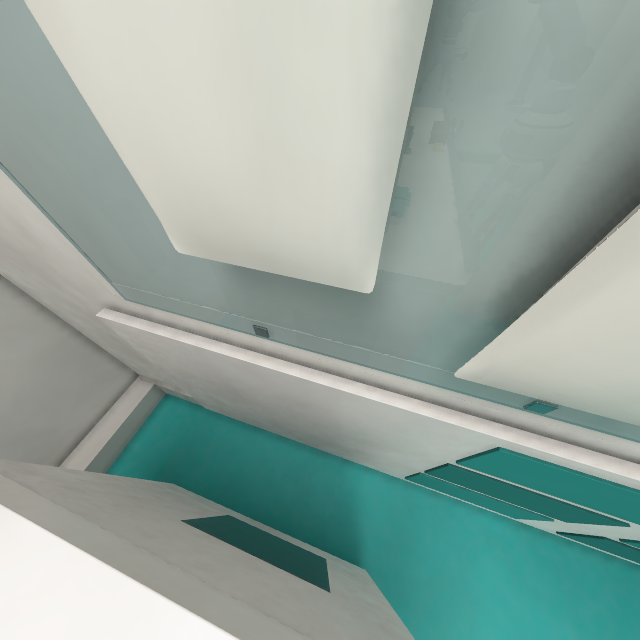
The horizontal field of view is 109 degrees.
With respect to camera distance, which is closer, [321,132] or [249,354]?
[321,132]

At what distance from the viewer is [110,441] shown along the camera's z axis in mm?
1006

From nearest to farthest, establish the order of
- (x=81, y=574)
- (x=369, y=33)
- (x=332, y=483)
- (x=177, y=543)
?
(x=369, y=33) < (x=81, y=574) < (x=177, y=543) < (x=332, y=483)

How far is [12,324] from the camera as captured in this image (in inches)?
28.50

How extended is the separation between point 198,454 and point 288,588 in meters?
0.88

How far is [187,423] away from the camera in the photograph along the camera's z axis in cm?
115.3

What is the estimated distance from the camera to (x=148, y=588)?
0.795 ft

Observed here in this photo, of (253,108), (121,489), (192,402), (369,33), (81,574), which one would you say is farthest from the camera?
(192,402)

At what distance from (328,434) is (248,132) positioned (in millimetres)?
821

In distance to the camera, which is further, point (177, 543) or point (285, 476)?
point (285, 476)

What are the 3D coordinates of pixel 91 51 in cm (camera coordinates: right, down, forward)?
(-10.8, -12.7, 10.7)

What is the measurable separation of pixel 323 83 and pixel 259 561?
0.70 metres

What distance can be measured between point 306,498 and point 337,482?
0.15 meters

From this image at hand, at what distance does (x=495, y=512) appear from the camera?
2.920 ft

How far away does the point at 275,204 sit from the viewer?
5.82 inches

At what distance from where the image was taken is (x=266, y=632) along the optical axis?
0.25 m

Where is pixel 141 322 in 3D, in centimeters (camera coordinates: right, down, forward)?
(-45.0, 0.6, 57.2)

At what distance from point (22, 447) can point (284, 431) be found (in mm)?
933

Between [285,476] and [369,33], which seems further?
[285,476]

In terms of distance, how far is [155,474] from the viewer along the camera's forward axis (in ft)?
3.34

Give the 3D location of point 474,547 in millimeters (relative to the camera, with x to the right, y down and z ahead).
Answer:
(595, 876, 874)

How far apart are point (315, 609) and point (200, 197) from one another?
0.57 metres

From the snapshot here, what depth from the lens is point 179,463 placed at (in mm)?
1044
